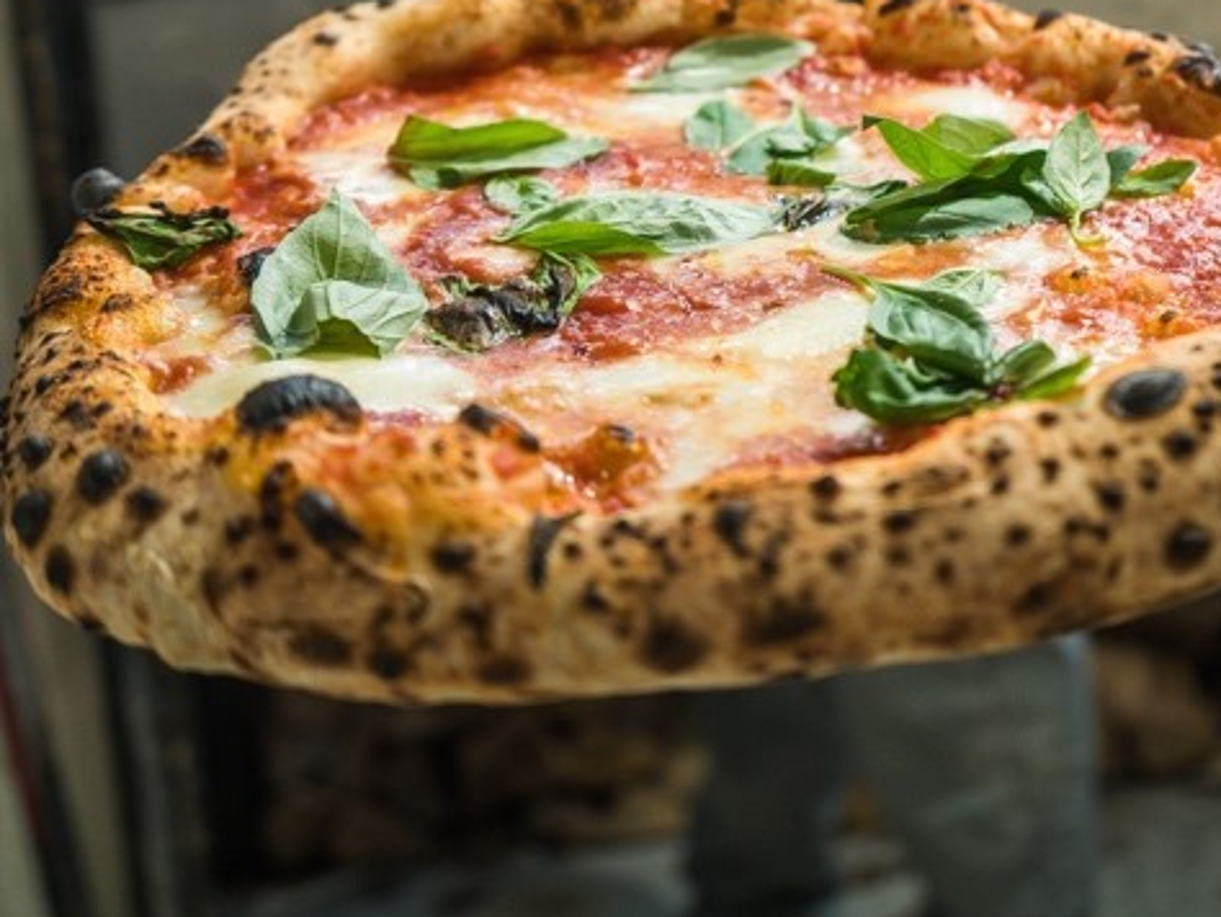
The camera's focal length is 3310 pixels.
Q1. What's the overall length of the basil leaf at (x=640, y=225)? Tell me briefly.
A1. 66 millimeters end to end.

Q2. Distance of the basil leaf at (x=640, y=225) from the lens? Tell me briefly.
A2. Roughly 783 millimeters from the viewpoint.

